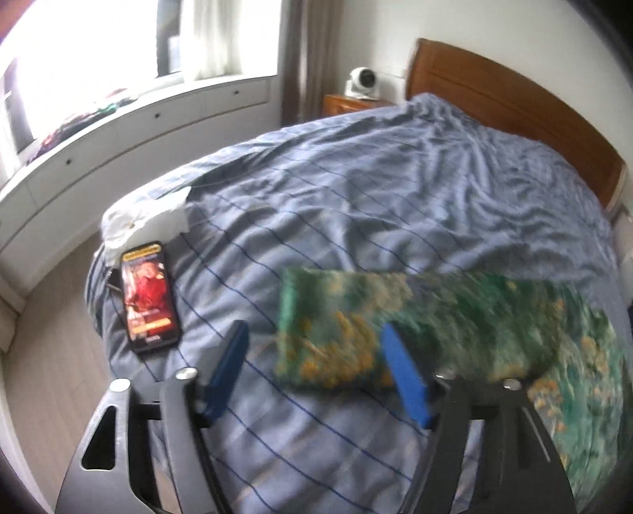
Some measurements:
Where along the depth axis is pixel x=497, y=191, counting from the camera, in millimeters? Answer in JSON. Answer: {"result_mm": 609}
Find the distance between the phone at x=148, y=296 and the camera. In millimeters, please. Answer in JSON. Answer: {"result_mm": 263}
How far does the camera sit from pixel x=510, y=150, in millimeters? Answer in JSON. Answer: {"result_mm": 949}
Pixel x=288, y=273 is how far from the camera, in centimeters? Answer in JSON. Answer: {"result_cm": 29.6}
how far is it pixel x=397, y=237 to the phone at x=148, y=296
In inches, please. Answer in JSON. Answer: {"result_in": 14.7}
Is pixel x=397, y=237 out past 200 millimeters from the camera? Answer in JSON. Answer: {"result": true}
